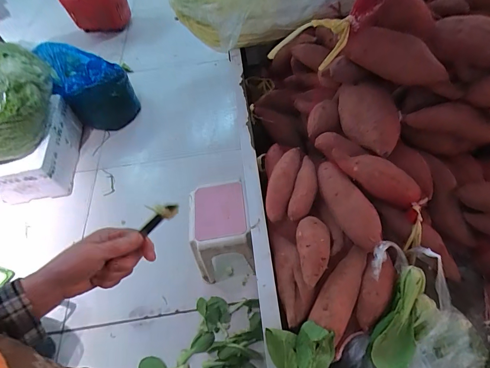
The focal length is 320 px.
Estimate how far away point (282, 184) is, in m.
0.622
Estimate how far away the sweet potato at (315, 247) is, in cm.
54.2
